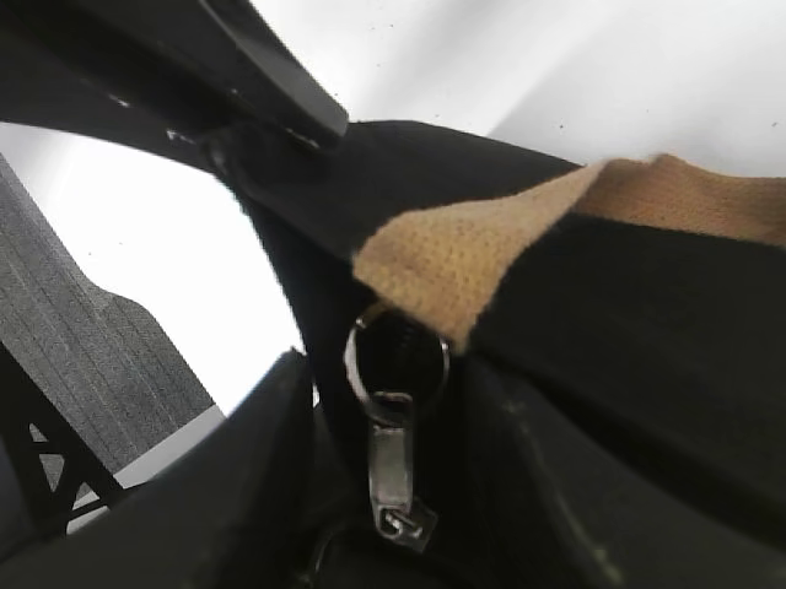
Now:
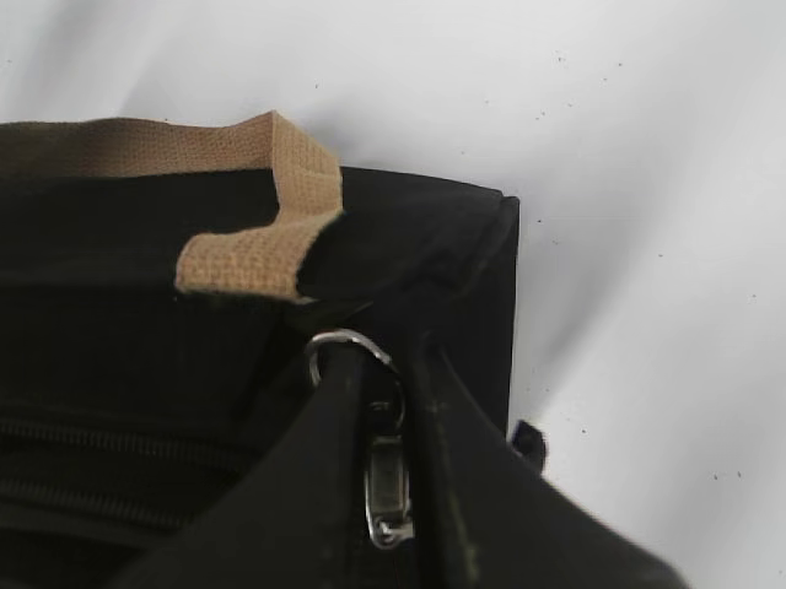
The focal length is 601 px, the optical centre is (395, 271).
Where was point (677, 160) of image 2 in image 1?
out of view
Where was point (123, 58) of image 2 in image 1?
[522, 45]
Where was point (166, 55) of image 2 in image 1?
[577, 51]
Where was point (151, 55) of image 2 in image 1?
[558, 48]
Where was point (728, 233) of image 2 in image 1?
out of view
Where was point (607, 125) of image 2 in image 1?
out of view
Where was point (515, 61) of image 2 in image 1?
out of view
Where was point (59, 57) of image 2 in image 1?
[444, 30]
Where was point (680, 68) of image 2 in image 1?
out of view
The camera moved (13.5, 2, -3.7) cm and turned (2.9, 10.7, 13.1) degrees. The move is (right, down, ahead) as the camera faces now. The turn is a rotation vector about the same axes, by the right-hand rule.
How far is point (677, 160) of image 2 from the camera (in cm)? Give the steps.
In image 1: out of view, so can't triangulate
Depth ≈ 28.4 cm
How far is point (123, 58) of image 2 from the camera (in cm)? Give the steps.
In image 1: (522, 45)
Lens distortion: small
With the camera's turn undone = (522, 45) rotated by (-2.9, -10.7, -13.1) degrees = (359, 72)
Shift in x = 359 − 123 = 236 px
Pixels from centre = 359 − 395 = -36 px
Depth = (focal length × move right − pixels from centre × move ahead) / shift = (601 × 13.5 − (-36) × (-3.7)) / 236 = (8113.5 − 133.2) / 236 = 7980.3 / 236 = 33.8 cm
